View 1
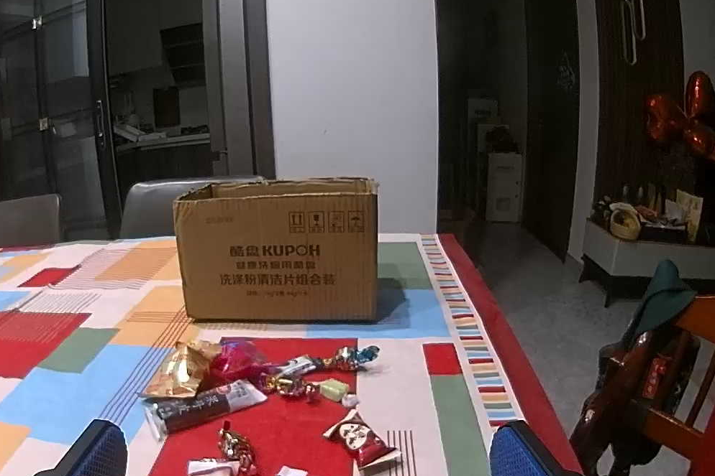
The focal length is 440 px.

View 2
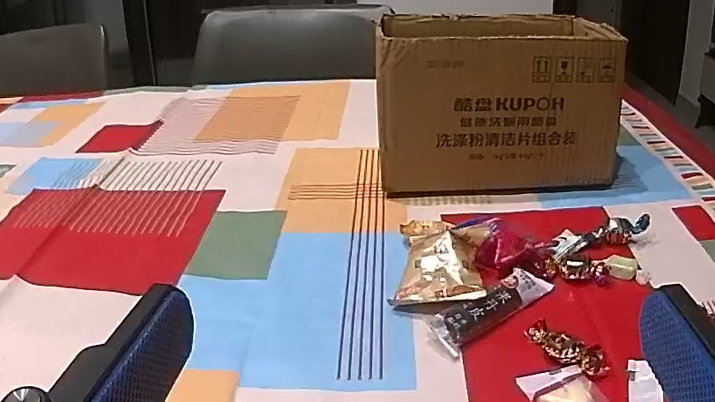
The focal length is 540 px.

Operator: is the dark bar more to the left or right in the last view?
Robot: right
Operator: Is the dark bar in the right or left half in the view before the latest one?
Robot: left
